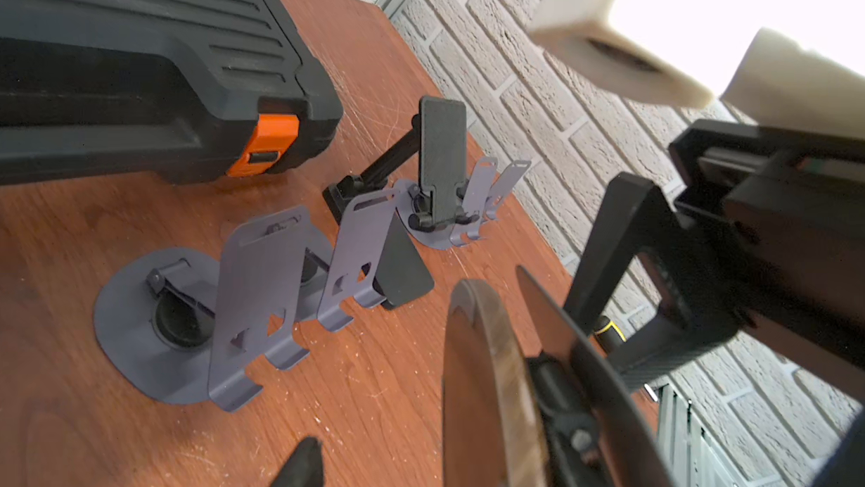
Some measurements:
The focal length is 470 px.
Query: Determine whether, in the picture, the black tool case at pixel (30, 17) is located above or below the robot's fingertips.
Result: above
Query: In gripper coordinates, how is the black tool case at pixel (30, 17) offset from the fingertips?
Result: left 18.8 centimeters, up 5.1 centimeters and forward 16.6 centimeters
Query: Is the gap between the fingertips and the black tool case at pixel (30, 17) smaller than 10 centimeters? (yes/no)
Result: no
